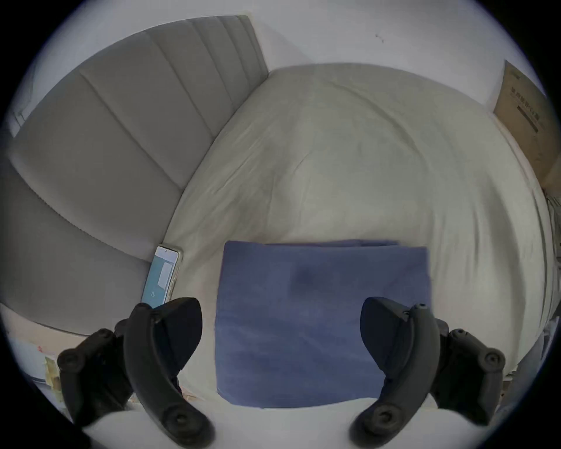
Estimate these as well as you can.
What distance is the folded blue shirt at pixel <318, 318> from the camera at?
Roughly 160 mm.
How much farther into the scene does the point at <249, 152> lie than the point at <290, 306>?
Approximately 131 mm.
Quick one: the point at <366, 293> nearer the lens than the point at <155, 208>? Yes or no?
Yes.
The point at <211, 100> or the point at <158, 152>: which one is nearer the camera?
The point at <158, 152> is in front.
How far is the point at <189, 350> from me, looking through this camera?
65 mm or so.
